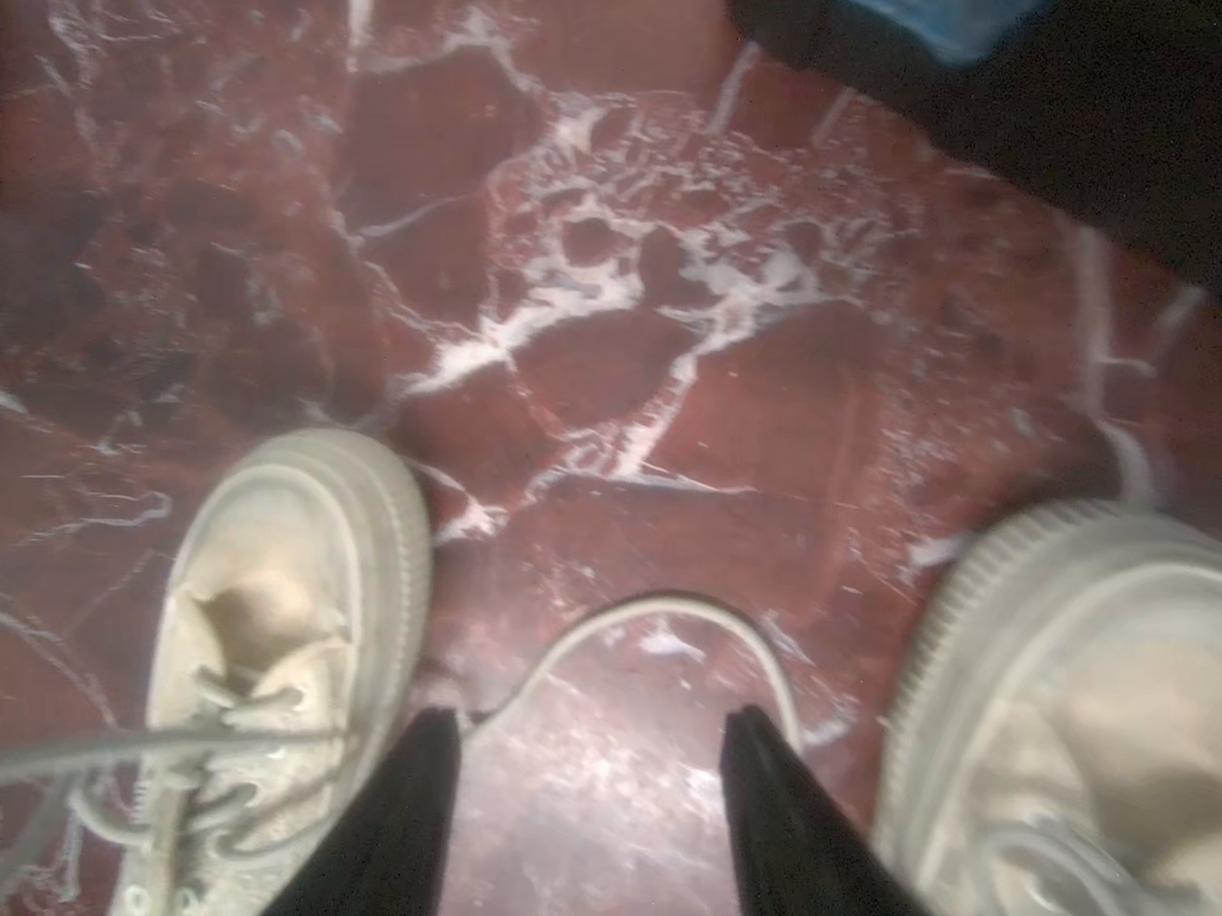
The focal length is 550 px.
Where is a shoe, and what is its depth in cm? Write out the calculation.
Position in the image: (289, 634)
Edge pixels: (155, 648), (392, 727)
Size in the image = √((392 − 155)² + (727 − 648)²) = 250 px
Real size ≈ 9.5 cm
Distance from the camera = focal length × real size / size in the image = 550 × 9.5 / 250 = 20.9 cm
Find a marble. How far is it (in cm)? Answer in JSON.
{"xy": [430, 194], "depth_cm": 24.7}
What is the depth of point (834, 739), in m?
0.210
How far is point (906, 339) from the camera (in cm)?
21.1
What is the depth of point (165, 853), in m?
0.175
